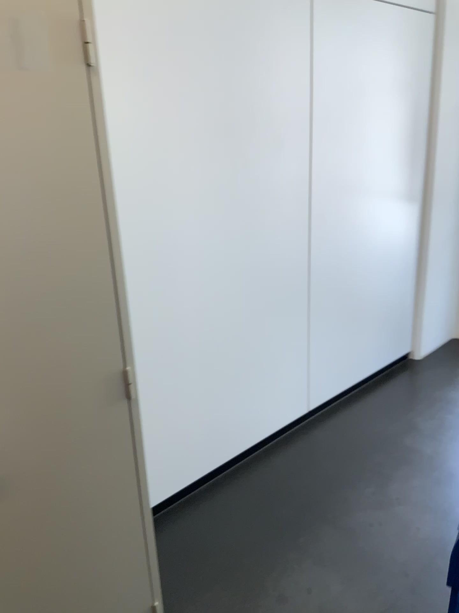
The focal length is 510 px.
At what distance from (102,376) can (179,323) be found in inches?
32.0

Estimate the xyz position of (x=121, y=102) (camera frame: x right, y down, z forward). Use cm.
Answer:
(-33, -61, 160)

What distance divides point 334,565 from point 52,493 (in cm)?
119

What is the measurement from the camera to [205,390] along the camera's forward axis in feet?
7.48

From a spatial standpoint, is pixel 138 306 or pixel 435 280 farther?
pixel 435 280

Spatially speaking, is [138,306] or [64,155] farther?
[138,306]

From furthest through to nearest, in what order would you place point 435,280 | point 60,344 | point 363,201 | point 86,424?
point 435,280, point 363,201, point 86,424, point 60,344

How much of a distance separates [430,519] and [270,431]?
85 centimetres

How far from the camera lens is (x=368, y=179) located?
2.83 meters

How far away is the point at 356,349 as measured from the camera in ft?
10.2

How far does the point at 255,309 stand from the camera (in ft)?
7.87

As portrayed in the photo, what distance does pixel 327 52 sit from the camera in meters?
2.37

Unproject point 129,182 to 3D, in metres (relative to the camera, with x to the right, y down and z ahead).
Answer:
(-0.34, -0.41, 1.77)

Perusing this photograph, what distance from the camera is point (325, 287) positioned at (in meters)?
2.74

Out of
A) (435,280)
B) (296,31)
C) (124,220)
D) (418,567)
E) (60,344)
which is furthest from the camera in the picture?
(435,280)

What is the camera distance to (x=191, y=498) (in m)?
2.30

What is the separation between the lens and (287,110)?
89.6 inches

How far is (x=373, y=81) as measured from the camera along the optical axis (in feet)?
8.77

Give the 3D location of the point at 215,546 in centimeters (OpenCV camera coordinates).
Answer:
(-5, 98, 204)

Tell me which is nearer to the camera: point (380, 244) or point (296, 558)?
point (296, 558)

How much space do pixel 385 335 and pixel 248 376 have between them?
1270 millimetres

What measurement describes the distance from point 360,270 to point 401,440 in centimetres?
96

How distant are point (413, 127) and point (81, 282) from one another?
102 inches
